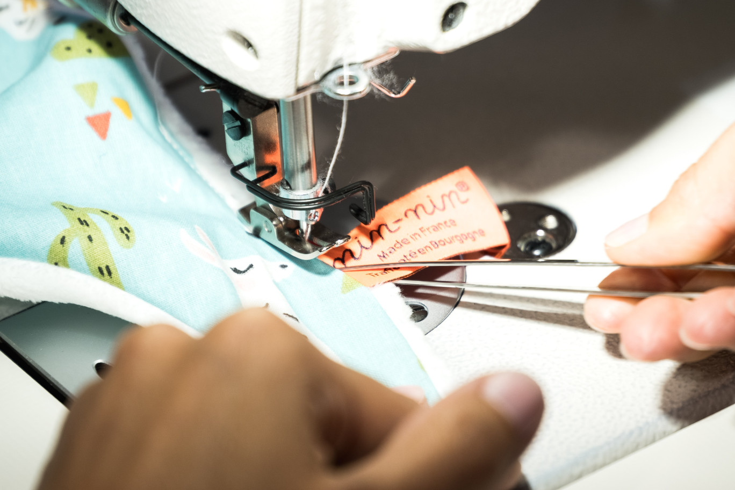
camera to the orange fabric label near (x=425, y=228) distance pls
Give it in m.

It's about 0.225 metres away.

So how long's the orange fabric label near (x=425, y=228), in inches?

My estimate is 1.8 inches.

